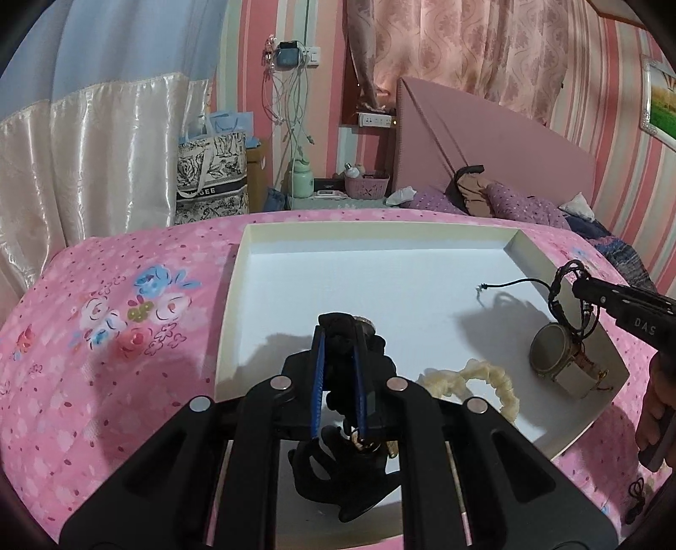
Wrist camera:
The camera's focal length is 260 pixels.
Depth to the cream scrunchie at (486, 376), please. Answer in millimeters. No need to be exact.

About 131 millimetres

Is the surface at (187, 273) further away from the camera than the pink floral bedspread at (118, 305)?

Yes

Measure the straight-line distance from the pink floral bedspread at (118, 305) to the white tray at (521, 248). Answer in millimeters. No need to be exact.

About 440 millimetres

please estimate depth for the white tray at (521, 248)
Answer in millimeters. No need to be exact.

About 272 millimetres

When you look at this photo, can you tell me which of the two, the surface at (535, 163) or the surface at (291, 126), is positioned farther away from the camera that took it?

The surface at (535, 163)

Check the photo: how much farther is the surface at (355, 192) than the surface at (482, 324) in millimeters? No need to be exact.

About 911 millimetres

